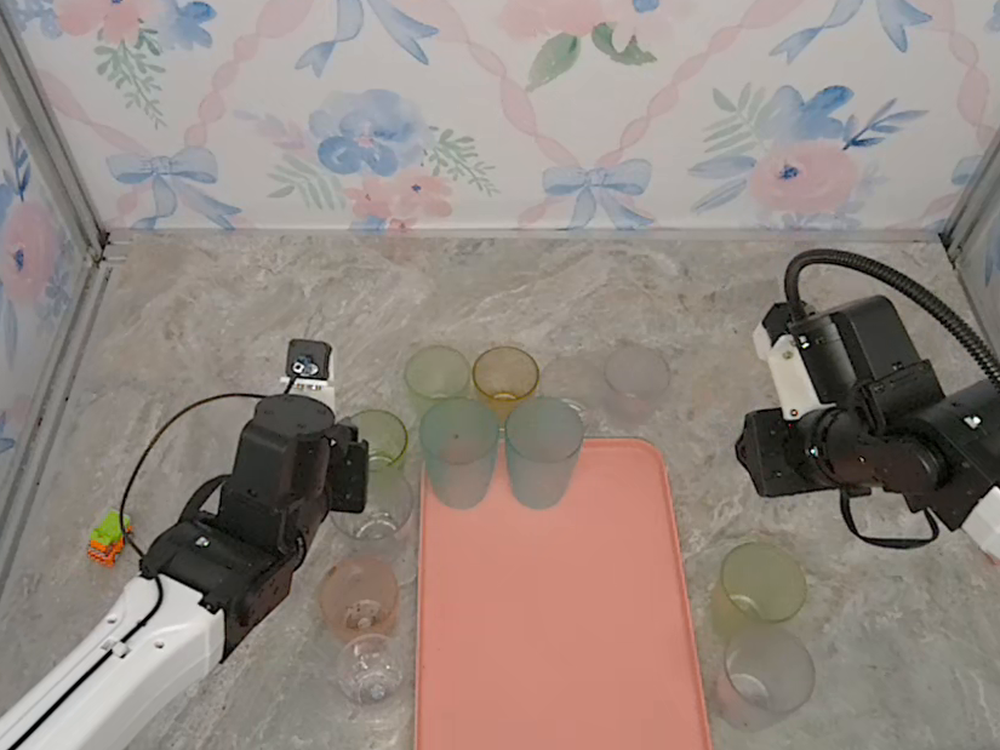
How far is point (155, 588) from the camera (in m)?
0.556
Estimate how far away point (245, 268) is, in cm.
121.2
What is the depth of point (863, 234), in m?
1.287
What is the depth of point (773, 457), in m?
0.691
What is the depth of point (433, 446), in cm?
91.5
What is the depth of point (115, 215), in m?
1.266
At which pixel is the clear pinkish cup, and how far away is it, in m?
(765, 676), 0.845 m
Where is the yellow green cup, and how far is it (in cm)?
(749, 591), 91.0 cm
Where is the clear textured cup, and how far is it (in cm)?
(640, 372), 100.9 cm
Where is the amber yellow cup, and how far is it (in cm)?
(508, 366), 102.7 cm
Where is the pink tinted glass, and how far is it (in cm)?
(359, 600), 90.7 cm
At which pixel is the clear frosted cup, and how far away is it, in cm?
(587, 393), 106.8 cm
